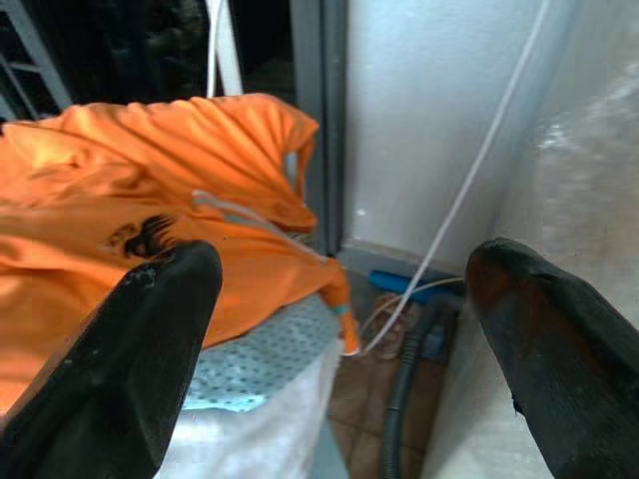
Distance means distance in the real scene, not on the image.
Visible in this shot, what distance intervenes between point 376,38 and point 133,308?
71.9 centimetres

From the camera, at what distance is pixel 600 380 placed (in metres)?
0.059

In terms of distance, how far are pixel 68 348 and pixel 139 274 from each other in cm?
2.0

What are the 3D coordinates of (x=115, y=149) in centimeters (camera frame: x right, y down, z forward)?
(-17.6, -7.5, 34.4)

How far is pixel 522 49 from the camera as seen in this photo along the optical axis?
605 millimetres

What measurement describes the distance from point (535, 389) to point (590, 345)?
0.74 inches

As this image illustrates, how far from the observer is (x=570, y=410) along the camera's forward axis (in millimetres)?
67

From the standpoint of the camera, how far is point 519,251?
9.0 centimetres

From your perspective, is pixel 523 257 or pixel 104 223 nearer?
pixel 523 257

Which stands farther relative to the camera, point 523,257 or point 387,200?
point 387,200

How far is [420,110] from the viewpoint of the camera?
739 millimetres

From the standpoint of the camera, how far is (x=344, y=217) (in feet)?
3.206

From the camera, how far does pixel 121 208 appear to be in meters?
0.274

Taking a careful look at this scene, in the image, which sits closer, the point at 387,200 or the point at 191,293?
the point at 191,293

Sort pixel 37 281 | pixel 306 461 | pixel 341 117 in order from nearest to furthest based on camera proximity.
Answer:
pixel 37 281 → pixel 306 461 → pixel 341 117

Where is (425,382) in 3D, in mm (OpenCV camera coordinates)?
(223, 313, 871)

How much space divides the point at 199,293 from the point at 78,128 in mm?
332

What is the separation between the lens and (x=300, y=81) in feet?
2.414

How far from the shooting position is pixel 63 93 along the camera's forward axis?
0.943 m

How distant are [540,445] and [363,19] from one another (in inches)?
28.18

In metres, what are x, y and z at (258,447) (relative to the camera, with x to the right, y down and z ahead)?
(-0.032, 0.107, 0.206)

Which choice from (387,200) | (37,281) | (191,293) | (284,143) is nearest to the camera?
(191,293)
